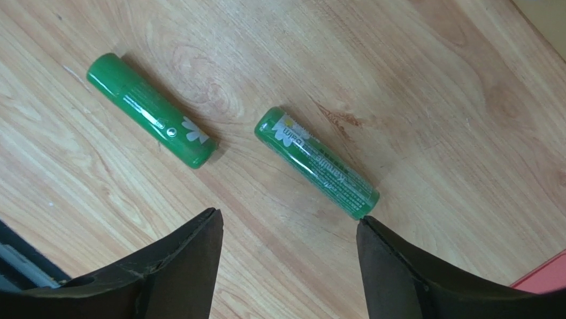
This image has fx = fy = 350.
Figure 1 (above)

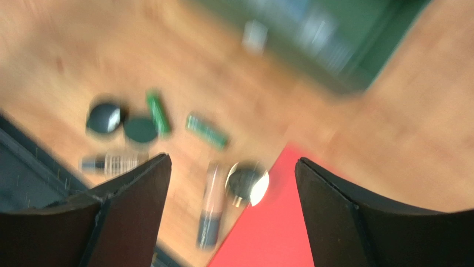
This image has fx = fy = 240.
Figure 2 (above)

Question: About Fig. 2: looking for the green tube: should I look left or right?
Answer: Left

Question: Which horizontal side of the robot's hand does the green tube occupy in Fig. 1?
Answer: Left

